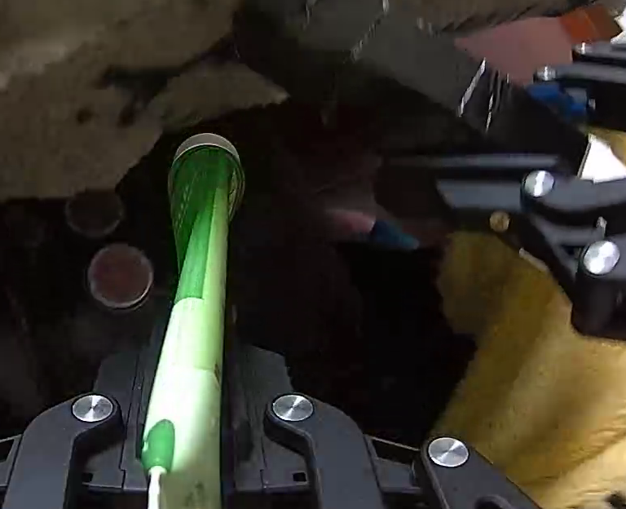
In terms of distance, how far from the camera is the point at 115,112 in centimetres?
19.0

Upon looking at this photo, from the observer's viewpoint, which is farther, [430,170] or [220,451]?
[430,170]

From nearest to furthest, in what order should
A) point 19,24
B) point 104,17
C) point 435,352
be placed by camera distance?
point 19,24
point 104,17
point 435,352

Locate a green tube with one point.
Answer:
[193,312]

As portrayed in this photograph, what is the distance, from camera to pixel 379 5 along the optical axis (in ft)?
0.401

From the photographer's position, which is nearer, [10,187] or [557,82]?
[557,82]

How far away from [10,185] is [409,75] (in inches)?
6.84

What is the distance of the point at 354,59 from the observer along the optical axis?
12.2cm

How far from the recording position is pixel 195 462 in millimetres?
67

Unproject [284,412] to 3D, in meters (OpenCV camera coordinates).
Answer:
(-0.004, 0.027, 0.084)

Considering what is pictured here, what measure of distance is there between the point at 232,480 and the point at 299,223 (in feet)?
0.869

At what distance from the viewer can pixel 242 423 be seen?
0.084 m

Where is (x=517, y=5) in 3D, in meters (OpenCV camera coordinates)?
(0.179, -0.192, 0.354)

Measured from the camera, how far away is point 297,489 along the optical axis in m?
0.073

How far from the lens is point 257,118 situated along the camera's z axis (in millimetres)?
328

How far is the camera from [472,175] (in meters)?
0.124

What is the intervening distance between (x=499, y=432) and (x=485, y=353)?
0.060m

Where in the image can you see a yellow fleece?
(560,434)

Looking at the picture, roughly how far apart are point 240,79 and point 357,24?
0.117 metres
